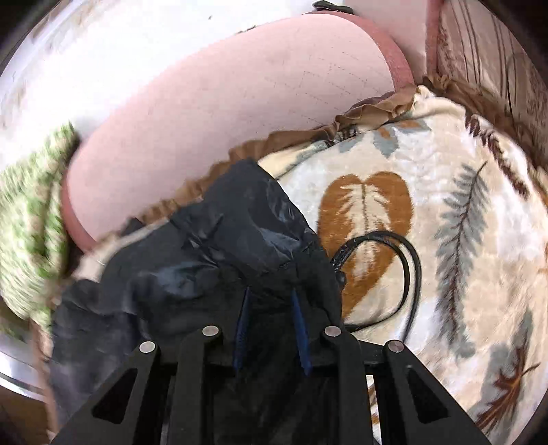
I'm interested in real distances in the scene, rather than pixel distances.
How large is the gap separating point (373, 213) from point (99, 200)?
16.08 inches

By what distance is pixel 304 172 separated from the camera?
26.9 cm

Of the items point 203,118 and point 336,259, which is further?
point 203,118

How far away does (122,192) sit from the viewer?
0.272m

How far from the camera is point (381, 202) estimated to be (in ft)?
0.684

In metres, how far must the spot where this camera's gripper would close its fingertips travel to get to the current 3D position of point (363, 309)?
0.090

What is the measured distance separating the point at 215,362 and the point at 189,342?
13mm

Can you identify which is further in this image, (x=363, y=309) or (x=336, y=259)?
(x=336, y=259)

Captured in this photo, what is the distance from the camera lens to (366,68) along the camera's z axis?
0.235m

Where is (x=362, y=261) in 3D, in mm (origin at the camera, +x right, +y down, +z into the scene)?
(86, 23, 184)

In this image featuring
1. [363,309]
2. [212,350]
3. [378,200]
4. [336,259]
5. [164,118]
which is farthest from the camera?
[164,118]

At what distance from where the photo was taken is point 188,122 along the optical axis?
0.246 meters

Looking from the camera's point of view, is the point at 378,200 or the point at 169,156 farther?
the point at 169,156

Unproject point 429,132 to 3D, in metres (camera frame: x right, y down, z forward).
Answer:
(0.242, -0.158, 0.223)

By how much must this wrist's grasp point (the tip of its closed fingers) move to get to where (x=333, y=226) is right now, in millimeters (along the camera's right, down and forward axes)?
(64, -46, 84)

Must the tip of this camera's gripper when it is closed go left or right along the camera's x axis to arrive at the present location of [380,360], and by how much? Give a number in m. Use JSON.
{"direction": "right", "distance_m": 0.039}

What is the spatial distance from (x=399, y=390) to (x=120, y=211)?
1.275 feet

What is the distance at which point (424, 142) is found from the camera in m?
0.221

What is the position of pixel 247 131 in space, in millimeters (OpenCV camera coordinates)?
(-32, -142, 261)

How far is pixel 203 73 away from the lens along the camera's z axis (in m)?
0.226

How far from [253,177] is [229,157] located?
0.143m

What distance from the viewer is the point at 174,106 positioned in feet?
0.778

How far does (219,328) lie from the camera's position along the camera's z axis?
0.075 meters

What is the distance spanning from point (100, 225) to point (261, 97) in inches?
13.55

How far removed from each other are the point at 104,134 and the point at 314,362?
398mm

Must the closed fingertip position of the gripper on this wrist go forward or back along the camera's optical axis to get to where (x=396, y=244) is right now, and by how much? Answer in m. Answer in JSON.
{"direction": "forward", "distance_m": 0.049}

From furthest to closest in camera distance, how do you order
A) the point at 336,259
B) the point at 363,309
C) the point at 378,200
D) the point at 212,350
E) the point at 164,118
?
the point at 164,118
the point at 378,200
the point at 336,259
the point at 363,309
the point at 212,350
